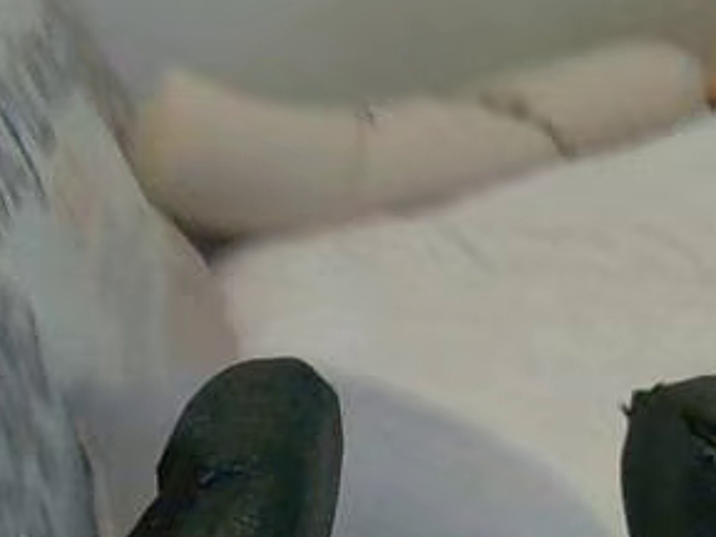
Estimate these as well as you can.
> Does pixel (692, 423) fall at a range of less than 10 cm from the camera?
Yes.
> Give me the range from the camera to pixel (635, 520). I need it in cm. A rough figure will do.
9 cm from the camera.
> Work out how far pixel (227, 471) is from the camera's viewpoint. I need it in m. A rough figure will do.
Pixel (227, 471) sits about 0.08 m away.
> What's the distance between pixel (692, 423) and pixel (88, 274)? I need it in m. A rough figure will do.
About 0.55 m.
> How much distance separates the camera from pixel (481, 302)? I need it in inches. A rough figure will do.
Around 36 in.
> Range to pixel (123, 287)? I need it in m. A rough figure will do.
That's 0.68 m.
